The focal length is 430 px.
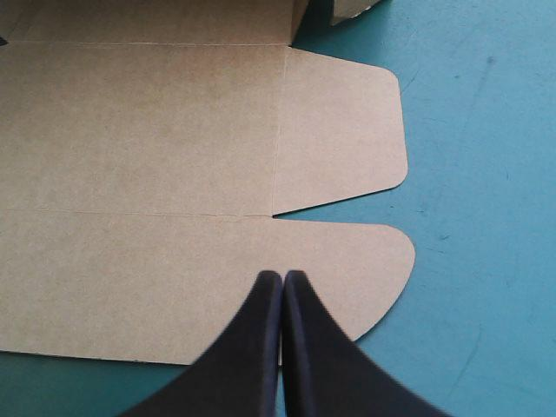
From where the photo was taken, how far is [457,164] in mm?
318

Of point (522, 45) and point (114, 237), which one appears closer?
point (114, 237)

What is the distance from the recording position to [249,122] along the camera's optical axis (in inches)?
13.61

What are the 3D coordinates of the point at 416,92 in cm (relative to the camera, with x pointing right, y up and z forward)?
(11.6, 7.9, 35.8)

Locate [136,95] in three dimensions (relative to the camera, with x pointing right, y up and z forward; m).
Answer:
(-0.118, 0.078, 0.365)

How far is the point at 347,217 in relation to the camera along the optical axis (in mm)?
298

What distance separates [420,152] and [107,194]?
0.235m

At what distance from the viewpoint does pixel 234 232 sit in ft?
0.965

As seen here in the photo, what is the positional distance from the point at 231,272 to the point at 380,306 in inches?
3.76

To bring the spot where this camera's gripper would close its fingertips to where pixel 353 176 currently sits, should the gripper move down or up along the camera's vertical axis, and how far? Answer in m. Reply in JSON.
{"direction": "up", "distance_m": 0.041}

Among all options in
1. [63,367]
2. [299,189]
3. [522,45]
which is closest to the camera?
[63,367]

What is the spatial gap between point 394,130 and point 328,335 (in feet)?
0.902

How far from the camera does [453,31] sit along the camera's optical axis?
396 mm

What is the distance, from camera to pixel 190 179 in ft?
1.045

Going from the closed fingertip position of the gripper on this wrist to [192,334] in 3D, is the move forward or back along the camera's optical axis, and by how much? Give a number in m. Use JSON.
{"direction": "forward", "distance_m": 0.137}

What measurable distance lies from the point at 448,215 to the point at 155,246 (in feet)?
0.660

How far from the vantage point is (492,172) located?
31.3 cm

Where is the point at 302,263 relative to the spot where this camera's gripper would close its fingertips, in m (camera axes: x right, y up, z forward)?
(0.016, -0.017, 0.158)

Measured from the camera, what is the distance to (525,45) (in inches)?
15.07

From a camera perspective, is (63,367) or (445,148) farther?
(445,148)

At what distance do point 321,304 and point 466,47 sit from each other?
1.186 ft

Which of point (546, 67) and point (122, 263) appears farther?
point (546, 67)

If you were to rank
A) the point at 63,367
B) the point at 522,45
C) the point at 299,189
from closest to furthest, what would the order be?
the point at 63,367 → the point at 299,189 → the point at 522,45

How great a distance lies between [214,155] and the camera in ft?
1.079

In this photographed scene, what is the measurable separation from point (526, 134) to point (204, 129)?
0.815ft

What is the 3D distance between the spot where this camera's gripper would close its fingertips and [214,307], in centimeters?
15.6

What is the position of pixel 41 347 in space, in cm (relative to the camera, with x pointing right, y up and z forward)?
(-14.0, -9.5, 25.8)
